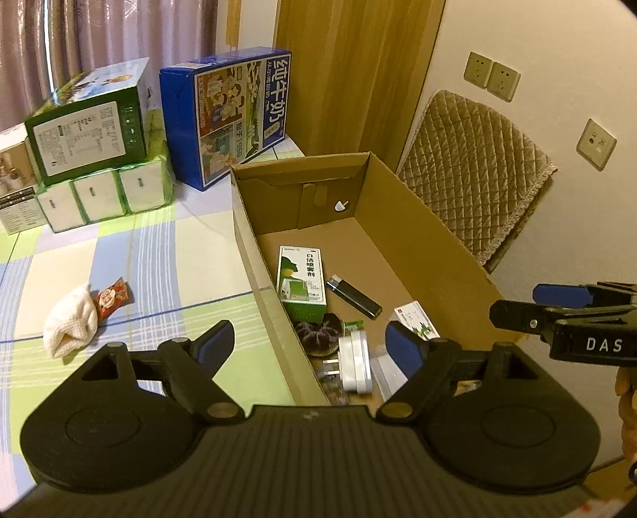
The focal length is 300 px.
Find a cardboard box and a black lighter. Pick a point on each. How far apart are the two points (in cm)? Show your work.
Cardboard box: pixel (224, 105), depth ≈ 45.4 cm
Black lighter: pixel (337, 285), depth ≈ 39.9 cm
Difference in the image plane ≈ 35.0 cm
Depth difference = 45.4 − 39.9 = 5.5 cm
Distance = √(difference in the image plane² + depth difference²) = √(35.0² + 5.5²) = 35.4 cm
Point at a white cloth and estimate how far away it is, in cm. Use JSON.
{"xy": [71, 320], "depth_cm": 26.3}
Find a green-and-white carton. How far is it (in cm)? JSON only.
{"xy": [299, 274], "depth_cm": 35.6}
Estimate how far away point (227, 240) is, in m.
0.444
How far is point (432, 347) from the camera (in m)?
0.098
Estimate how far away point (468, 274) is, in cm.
30.0
